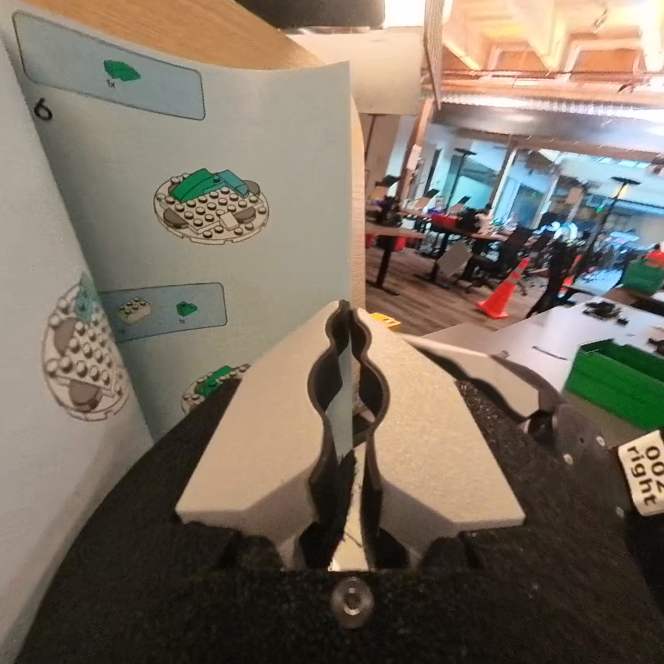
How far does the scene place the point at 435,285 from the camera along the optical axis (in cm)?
477.5

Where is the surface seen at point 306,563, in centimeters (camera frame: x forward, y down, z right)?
(28.7, 18.8, -2.0)

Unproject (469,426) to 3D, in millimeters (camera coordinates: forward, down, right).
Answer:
(80, 22, 31)

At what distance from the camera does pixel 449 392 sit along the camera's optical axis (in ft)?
0.30

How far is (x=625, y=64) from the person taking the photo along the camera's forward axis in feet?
15.74

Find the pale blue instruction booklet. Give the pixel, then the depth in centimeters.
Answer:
(195, 156), 15.1 centimeters

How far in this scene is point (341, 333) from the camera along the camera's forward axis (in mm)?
125

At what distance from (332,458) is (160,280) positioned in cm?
10.9

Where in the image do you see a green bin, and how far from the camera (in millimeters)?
[635, 383], 679 millimeters

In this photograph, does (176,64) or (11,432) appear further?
(176,64)

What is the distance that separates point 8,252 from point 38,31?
0.08 metres

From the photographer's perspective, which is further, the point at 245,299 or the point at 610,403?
the point at 610,403

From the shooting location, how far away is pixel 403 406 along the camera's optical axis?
86mm

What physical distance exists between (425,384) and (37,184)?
0.11 meters

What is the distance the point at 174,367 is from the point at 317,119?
11.6 cm

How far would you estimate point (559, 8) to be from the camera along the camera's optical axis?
4.27 meters

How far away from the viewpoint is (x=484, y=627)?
0.04 metres

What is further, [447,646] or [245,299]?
[245,299]

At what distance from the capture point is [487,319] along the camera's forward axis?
3.93m
